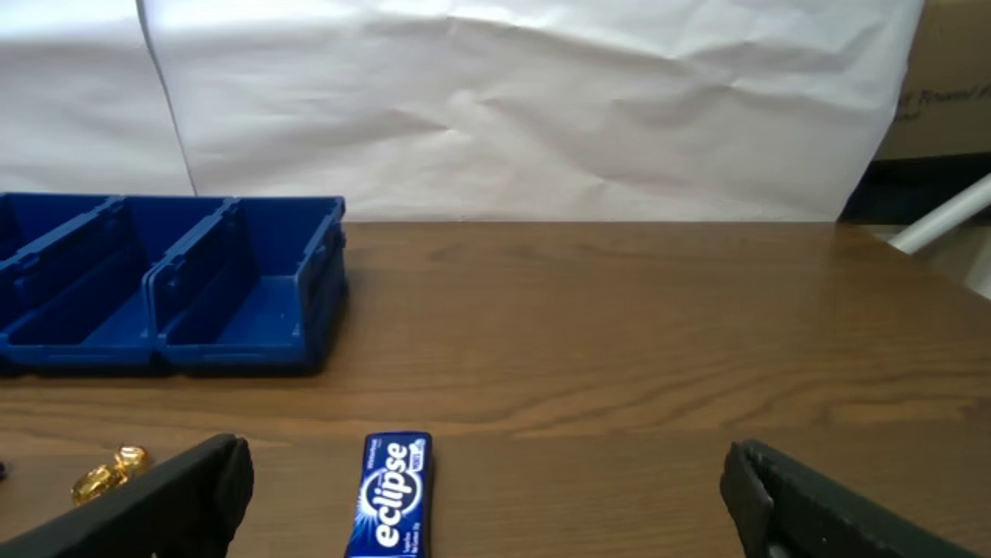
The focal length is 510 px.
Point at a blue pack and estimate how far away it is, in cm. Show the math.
Pixel: (390, 533)
Opposite edges: (358, 493), (429, 497)
Size in pixels = √((429 - 358)² + (497 - 493)²) = 71 px
Physical size ≈ 3.6 cm
Depth = focal length × physical size / size in pixels = 510 × 3.6 / 71 = 25.9 cm
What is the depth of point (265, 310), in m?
0.436
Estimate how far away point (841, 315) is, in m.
0.467
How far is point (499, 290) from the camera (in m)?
0.485
